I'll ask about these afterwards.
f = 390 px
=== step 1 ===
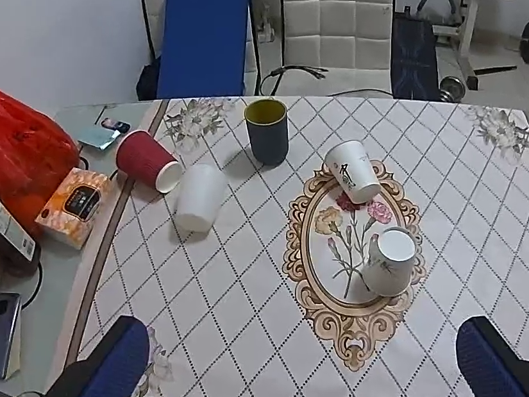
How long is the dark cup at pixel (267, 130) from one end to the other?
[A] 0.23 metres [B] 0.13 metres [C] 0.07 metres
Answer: B
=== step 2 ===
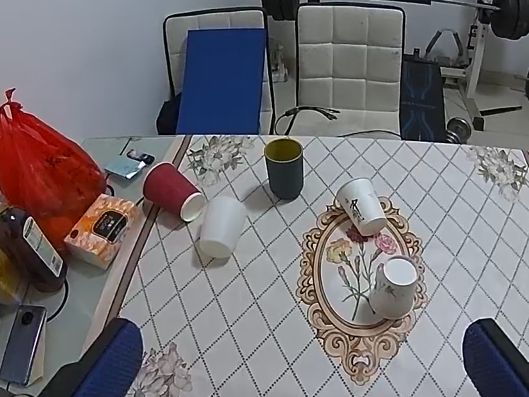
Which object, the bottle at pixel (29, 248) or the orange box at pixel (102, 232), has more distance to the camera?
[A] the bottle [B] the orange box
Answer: B
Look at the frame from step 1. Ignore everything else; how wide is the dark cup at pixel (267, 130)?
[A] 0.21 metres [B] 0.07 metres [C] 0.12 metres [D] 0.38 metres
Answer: B
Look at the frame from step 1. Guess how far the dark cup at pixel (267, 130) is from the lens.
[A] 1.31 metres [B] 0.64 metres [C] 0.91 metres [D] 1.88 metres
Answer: B
